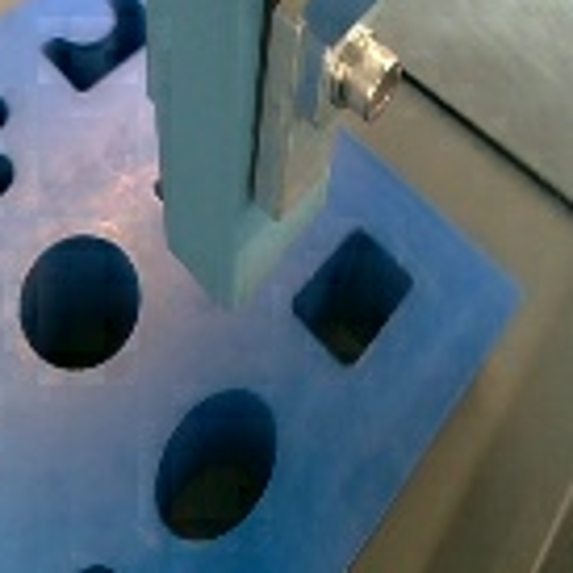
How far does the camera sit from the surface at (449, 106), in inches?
about 14.4 in
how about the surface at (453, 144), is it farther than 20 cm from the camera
yep
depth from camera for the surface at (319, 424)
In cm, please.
about 22.0 cm
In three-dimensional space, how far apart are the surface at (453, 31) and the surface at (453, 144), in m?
about 0.046 m
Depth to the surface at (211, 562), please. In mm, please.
about 195 mm
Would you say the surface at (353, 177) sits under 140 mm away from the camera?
nope
